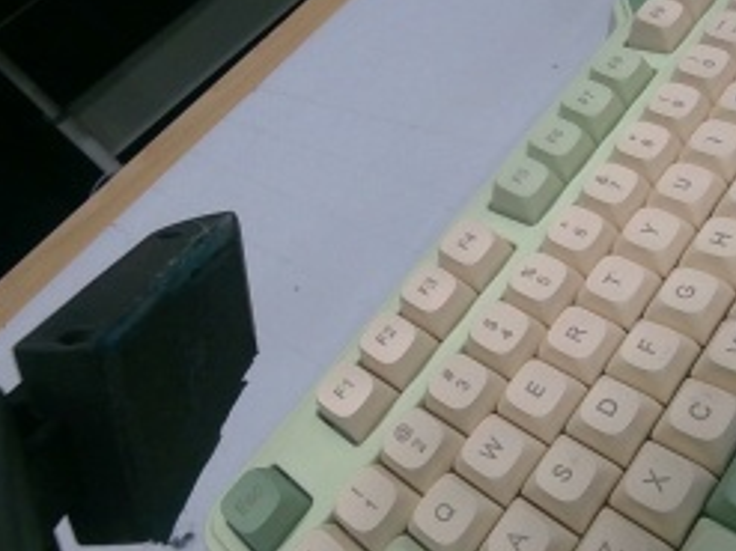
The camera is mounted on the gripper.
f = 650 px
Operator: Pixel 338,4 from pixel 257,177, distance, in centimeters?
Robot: about 18 cm
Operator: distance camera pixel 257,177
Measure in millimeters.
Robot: about 359 mm
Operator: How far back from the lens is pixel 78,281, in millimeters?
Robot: about 377 mm
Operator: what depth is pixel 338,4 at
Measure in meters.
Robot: about 0.47 m
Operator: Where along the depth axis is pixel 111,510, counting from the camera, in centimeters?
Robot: about 8 cm
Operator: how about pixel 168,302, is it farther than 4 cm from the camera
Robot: yes
